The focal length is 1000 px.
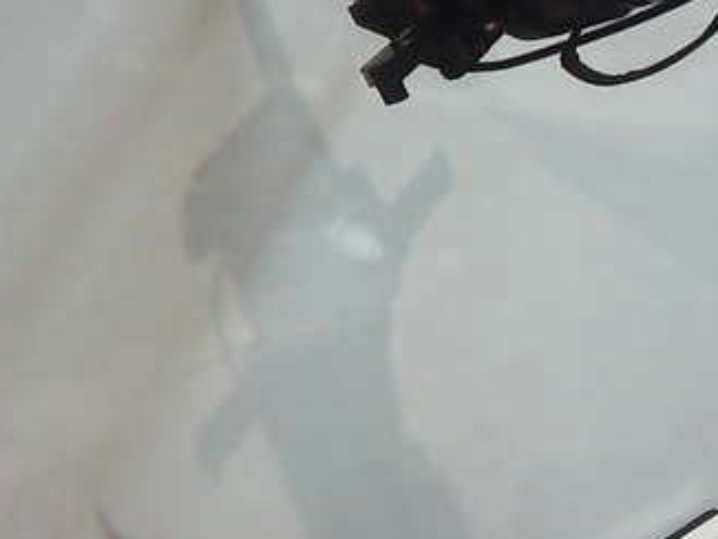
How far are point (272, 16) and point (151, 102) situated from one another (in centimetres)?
8.2

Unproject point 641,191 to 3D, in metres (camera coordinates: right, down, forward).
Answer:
(0.184, -0.052, 0.670)

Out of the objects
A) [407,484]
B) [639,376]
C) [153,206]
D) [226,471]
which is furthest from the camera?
[639,376]

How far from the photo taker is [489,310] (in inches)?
25.05

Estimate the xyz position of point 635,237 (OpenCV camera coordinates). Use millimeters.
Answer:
(180, -22, 675)

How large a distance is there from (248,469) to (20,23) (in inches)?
10.98

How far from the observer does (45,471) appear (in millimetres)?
531

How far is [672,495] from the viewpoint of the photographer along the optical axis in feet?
2.423

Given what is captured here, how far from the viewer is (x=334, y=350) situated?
23.35 inches

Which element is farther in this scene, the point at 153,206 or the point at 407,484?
the point at 407,484

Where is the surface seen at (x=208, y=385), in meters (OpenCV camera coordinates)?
(-0.084, 0.065, 0.562)

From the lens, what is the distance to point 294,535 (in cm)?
60.8

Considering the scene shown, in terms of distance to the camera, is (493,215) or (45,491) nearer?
(45,491)

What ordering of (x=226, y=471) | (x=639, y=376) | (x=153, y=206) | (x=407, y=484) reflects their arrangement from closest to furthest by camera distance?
(x=153, y=206) → (x=226, y=471) → (x=407, y=484) → (x=639, y=376)

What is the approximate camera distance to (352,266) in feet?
1.924

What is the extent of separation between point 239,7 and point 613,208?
0.933 ft

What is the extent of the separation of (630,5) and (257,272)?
265mm

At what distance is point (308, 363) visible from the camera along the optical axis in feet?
1.927

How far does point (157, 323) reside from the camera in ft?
1.774

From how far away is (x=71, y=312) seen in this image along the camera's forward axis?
20.40 inches

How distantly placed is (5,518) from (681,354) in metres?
0.453

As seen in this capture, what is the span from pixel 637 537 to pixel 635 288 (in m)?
0.179

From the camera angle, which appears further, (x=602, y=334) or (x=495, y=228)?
(x=602, y=334)
